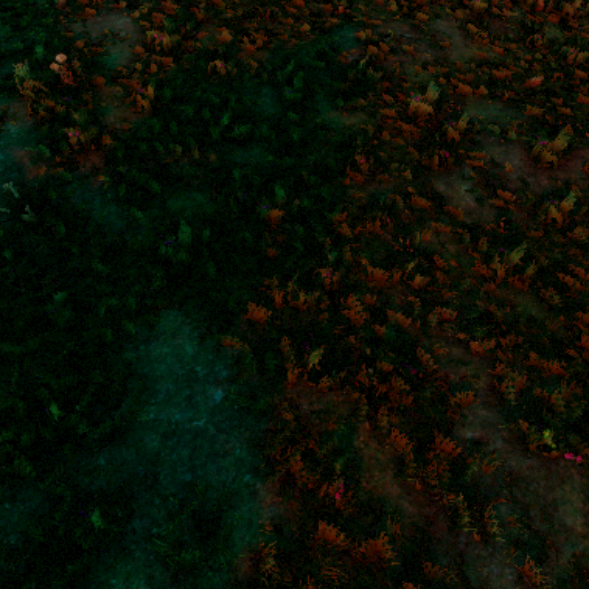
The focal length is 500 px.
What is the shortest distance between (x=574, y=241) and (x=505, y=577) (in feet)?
14.0

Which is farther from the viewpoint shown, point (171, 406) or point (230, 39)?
point (230, 39)

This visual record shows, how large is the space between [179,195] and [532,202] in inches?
212

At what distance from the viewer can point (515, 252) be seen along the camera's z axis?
6183 millimetres

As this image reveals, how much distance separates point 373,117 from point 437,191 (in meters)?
1.98

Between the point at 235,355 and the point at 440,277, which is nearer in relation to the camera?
the point at 235,355

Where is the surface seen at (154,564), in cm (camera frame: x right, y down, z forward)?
(-127, 251, 546)

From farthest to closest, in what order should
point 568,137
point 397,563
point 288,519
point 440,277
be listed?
point 568,137 → point 440,277 → point 288,519 → point 397,563

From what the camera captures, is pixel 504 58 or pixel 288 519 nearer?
pixel 288 519

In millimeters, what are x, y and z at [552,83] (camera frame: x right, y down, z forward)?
(4874, -3987, 8344)

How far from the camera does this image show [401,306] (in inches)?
247

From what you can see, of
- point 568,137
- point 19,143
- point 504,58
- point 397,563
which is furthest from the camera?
point 504,58

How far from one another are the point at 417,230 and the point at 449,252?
56 centimetres

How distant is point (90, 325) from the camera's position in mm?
6681

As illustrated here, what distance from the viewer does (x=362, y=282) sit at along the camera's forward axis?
21.1 ft

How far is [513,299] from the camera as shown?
619 cm

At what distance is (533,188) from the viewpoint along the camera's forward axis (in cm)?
711

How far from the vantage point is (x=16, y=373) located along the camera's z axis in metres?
6.37

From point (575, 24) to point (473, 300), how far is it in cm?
829

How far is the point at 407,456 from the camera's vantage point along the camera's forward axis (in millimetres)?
5440

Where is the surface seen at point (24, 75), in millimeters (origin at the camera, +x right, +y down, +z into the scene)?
(-4645, -3871, 8907)

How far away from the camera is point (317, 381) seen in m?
5.88

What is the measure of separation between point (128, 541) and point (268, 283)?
9.72ft
